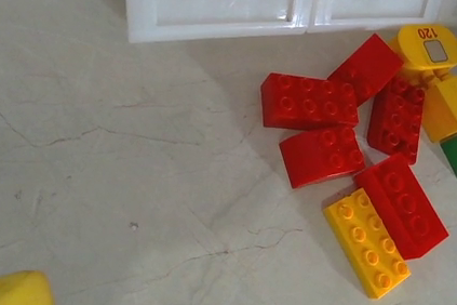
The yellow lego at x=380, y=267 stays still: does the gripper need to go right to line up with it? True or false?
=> true
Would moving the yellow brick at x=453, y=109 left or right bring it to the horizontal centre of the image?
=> left
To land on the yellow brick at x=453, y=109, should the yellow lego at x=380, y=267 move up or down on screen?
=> up
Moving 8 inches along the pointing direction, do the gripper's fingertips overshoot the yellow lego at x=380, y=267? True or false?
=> true
